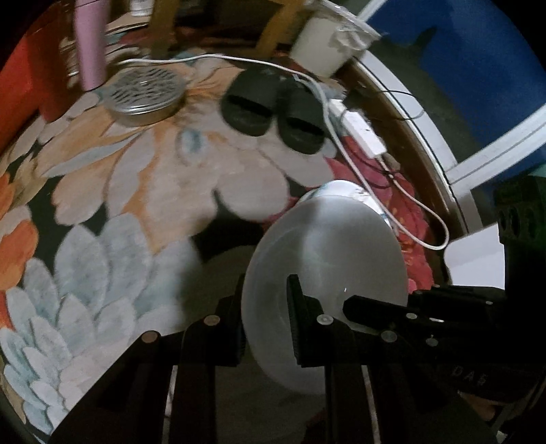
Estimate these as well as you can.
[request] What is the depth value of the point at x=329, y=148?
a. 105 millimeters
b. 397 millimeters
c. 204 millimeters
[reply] b
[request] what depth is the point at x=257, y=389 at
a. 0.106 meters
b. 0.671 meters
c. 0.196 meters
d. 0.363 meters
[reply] c
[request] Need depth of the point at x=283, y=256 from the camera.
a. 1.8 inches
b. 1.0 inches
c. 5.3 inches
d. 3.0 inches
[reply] c
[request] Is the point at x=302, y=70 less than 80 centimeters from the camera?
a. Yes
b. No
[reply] a
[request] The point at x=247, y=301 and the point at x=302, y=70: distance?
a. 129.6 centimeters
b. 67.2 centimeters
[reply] b
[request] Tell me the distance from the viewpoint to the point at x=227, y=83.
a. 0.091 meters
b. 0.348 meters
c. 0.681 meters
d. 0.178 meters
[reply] b
